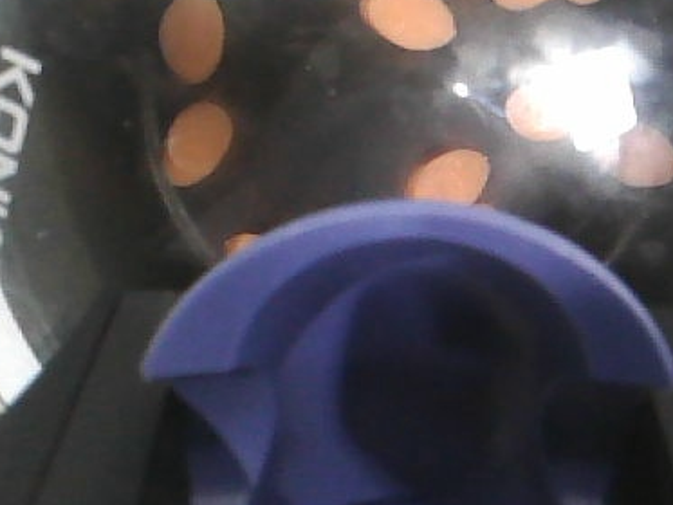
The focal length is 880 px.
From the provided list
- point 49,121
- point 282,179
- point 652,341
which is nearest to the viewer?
point 652,341

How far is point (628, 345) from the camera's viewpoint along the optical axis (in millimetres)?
90

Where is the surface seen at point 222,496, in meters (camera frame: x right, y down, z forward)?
(-0.012, 0.027, 0.103)

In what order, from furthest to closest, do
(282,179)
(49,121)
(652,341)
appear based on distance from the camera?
(282,179)
(49,121)
(652,341)

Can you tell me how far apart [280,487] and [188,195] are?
154 millimetres

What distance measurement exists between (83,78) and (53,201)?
3.2 centimetres

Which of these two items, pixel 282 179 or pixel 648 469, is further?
pixel 282 179

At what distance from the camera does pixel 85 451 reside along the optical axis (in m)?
0.086

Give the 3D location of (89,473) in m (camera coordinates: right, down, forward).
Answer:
(-0.022, 0.019, 0.084)

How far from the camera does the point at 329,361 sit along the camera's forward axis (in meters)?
0.102

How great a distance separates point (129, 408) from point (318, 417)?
0.074ft

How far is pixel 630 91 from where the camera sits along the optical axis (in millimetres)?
235

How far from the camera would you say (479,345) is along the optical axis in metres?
0.099

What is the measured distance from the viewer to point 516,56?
23.5 cm

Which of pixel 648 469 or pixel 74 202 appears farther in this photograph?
pixel 74 202

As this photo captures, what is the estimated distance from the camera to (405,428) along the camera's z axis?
0.104 m

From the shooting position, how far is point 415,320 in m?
0.098

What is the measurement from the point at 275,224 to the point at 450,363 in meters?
0.158

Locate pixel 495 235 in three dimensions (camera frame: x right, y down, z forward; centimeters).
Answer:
(1.5, -0.2, 8.5)

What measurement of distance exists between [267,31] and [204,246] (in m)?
0.063

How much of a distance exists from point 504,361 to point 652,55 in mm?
160

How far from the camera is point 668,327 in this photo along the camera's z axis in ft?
0.334
